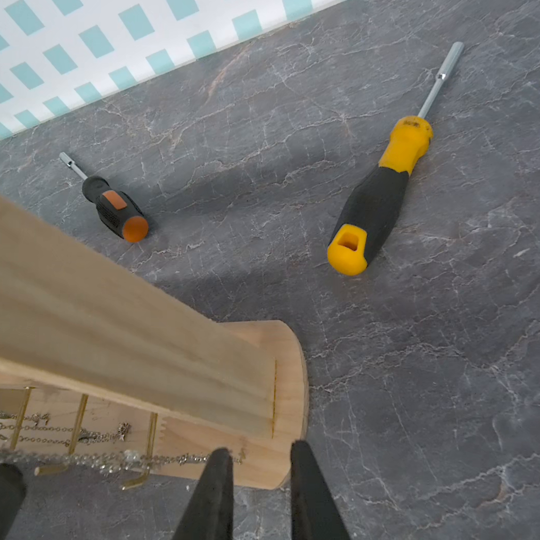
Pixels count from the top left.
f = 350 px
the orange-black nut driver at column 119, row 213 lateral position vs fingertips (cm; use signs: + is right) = -12.1
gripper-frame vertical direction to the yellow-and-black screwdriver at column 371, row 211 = up
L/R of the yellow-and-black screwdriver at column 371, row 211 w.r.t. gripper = right
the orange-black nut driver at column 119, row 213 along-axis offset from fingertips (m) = 0.228
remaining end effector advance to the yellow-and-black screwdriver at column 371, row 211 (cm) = 14.8
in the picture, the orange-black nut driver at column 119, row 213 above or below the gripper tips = above
